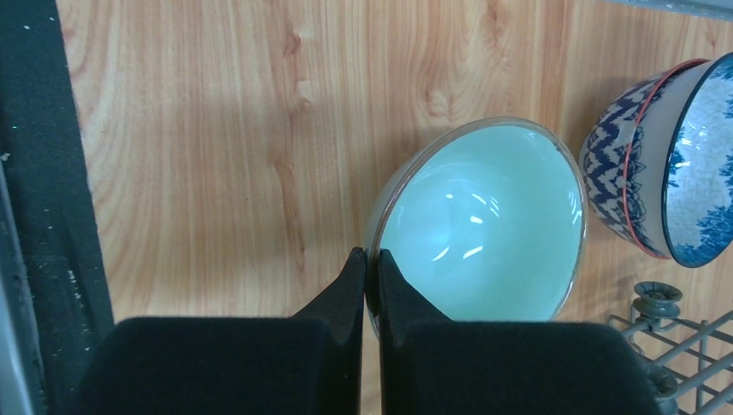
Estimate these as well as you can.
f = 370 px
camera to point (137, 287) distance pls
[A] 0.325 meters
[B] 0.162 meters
B
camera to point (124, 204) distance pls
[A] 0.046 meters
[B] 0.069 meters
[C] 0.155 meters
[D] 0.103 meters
C
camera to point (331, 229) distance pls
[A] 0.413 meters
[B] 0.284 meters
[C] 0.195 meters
C
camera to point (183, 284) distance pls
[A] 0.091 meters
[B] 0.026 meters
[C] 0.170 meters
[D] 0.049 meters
C
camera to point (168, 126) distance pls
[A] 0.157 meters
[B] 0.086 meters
A
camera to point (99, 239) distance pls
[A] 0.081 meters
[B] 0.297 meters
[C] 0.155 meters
C
